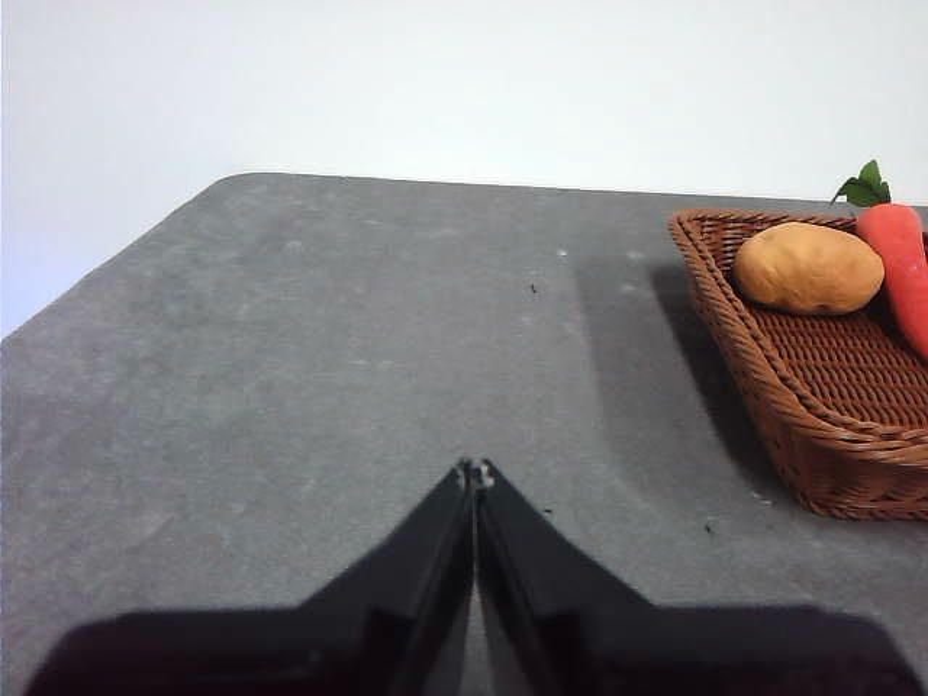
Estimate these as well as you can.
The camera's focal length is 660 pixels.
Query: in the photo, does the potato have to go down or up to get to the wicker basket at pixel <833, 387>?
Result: Down.
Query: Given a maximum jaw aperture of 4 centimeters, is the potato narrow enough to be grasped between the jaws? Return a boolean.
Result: False
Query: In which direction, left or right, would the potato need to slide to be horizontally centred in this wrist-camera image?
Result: Left.
